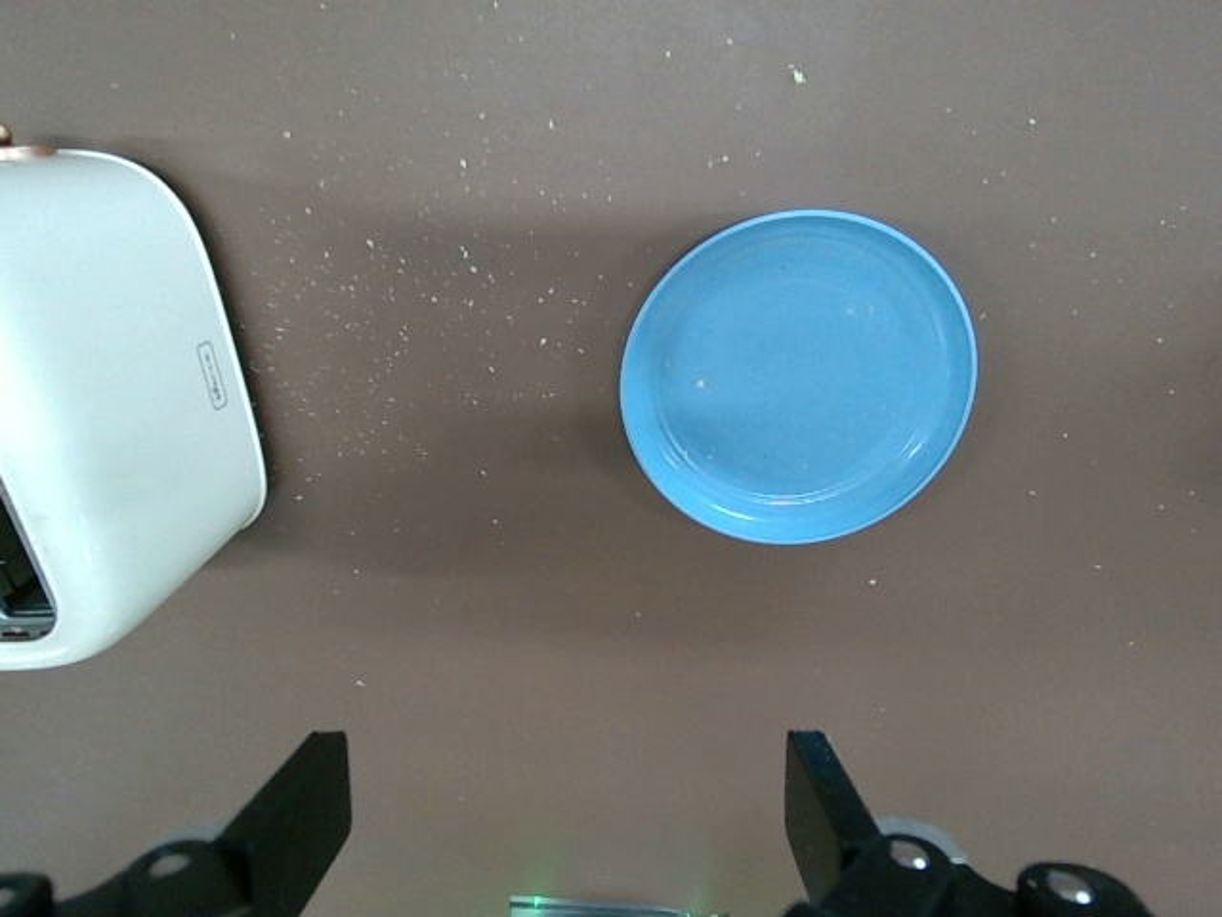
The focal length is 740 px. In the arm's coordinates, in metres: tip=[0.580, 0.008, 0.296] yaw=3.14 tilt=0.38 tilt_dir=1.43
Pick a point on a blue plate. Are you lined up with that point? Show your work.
Blue plate: at (799, 377)
Spot straight below the gripper: (625, 351)
Error right in the picture ≈ 0.100 m
Error up in the picture ≈ -0.020 m
Picture right, in the arm's axes = (cos(yaw), sin(yaw)) = (cos(3.14), sin(3.14)) = (-1.000, 0.002)
Picture up, in the arm's axes = (-sin(yaw), cos(yaw)) = (-0.002, -1.000)
Move = error right × picture right + error up × picture up = 0.100 × (-1.000, 0.002) + (-0.020) × (-0.002, -1.000) = (-0.100, 0.020) m
New position = tip + move = (0.580, 0.008) + (-0.100, 0.020) = (0.480, 0.028) m
Distance to move = √((-0.100)² + 0.020²) = 0.102 m
Lined up (within 0.02 m)? 0.102 ≥ 0.02, so no
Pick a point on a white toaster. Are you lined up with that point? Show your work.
White toaster: at (134, 476)
Spot straight below the gripper: (625, 351)
Error right in the picture ≈ -0.228 m
Error up in the picture ≈ -0.026 m
Picture right, in the arm's axes = (cos(yaw), sin(yaw)) = (cos(3.14), sin(3.14)) = (-1.000, 0.002)
Picture up, in the arm's axes = (-sin(yaw), cos(yaw)) = (-0.002, -1.000)
Move = error right × picture right + error up × picture up = -0.228 × (-1.000, 0.002) + (-0.026) × (-0.002, -1.000) = (0.228, 0.026) m
New position = tip + move = (0.580, 0.008) + (0.228, 0.026) = (0.808, 0.034) m
Distance to move = √(0.228² + 0.026²) = 0.229 m
Lined up (within 0.02 m)? 0.229 ≥ 0.02, so no
